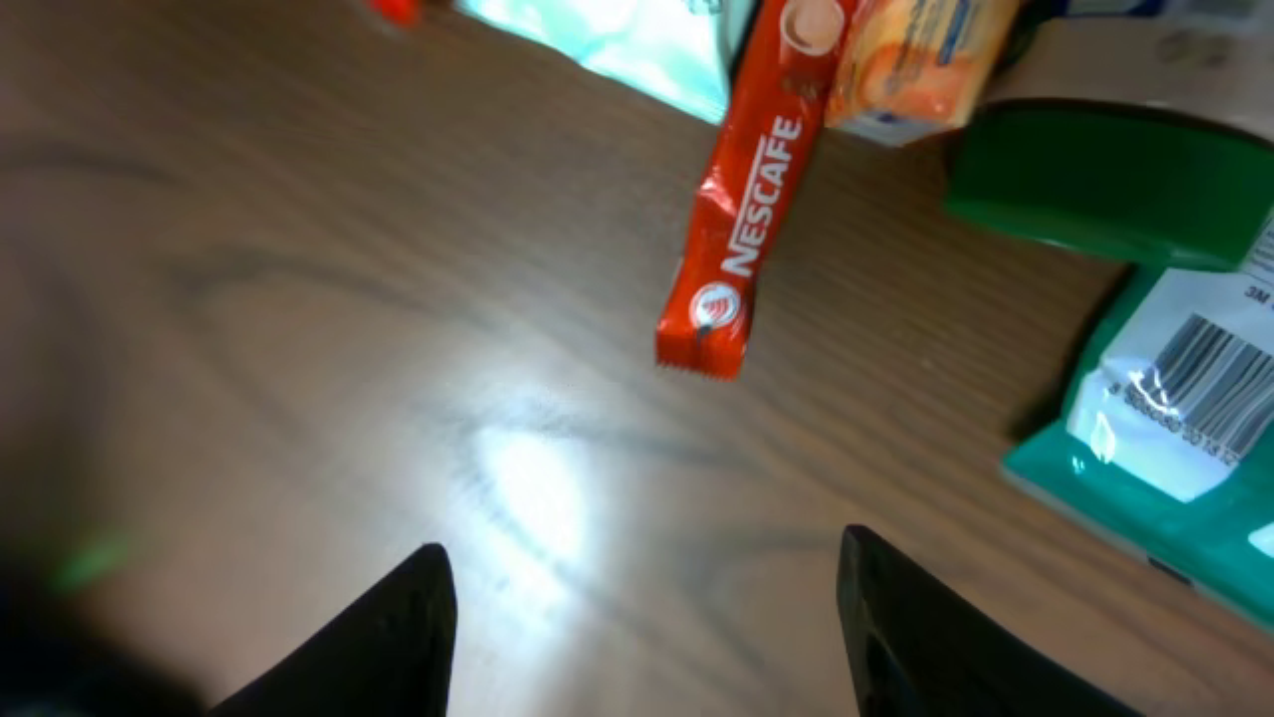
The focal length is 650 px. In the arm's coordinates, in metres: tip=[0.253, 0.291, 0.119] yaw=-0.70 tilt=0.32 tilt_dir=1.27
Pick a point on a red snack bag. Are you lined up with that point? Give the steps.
Red snack bag: at (771, 126)
Going straight down, the gripper lands at: (680, 408)
Offset right in the image: about 0.026 m
Offset up in the image: about 0.087 m
Image right, in the arm's axes = (cos(yaw), sin(yaw)) = (cos(-0.70), sin(-0.70)) = (0.765, -0.644)
Image up, in the arm's axes = (-sin(yaw), cos(yaw)) = (0.644, 0.765)
Move = offset right * image right + offset up * image up = 0.026 * (0.765, -0.644) + 0.087 * (0.644, 0.765) = (0.076, 0.050) m
Goal = tip + move = (0.253, 0.291) + (0.076, 0.050) = (0.329, 0.341) m
Length of the move = sqrt(0.076^2 + 0.050^2) = 0.091 m
Lined up (within 0.02 m)? 0.091 >= 0.02, so no
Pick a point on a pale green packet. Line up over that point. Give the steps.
Pale green packet: at (1151, 465)
Going straight down, the gripper lands at: (680, 408)
Offset right in the image: about 0.140 m
Offset up in the image: about -0.010 m
Image right, in the arm's axes = (cos(yaw), sin(yaw)) = (cos(-0.70), sin(-0.70)) = (0.765, -0.644)
Image up, in the arm's axes = (-sin(yaw), cos(yaw)) = (0.644, 0.765)
Move = offset right * image right + offset up * image up = 0.140 * (0.765, -0.644) + (-0.010) * (0.644, 0.765) = (0.101, -0.098) m
Goal = tip + move = (0.253, 0.291) + (0.101, -0.098) = (0.354, 0.193) m
Length of the move = sqrt(0.101^2 + (-0.098)^2) = 0.141 m
Lined up already (within 0.02 m)? 0.141 >= 0.02, so no
